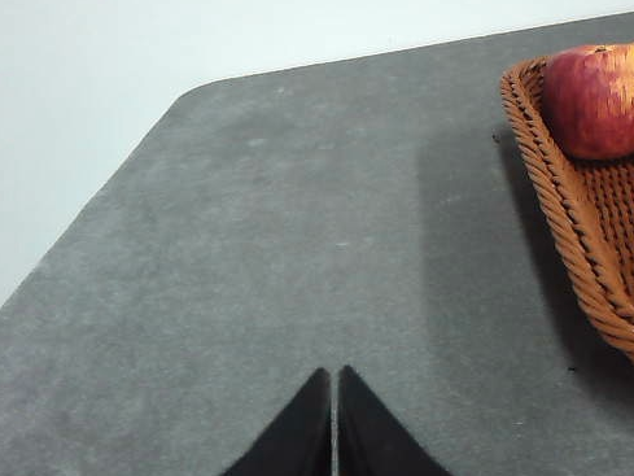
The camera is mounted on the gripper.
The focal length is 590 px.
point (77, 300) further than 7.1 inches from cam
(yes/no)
yes
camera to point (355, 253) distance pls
It's 14.4 inches away.
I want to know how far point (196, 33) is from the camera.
Around 27.8 inches.
